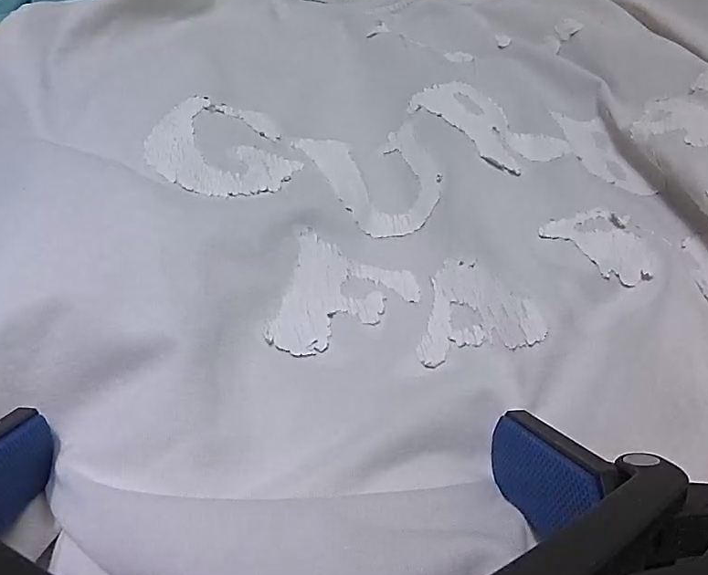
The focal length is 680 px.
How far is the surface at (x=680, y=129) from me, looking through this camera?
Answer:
about 9.2 in
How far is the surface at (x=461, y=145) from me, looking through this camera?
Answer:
about 9.5 in
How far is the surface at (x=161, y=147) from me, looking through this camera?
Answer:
about 8.4 in
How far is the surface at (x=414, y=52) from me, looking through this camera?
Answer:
about 12.0 in
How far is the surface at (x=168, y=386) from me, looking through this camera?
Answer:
about 5.5 in
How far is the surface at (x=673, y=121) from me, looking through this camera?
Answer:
about 9.4 in
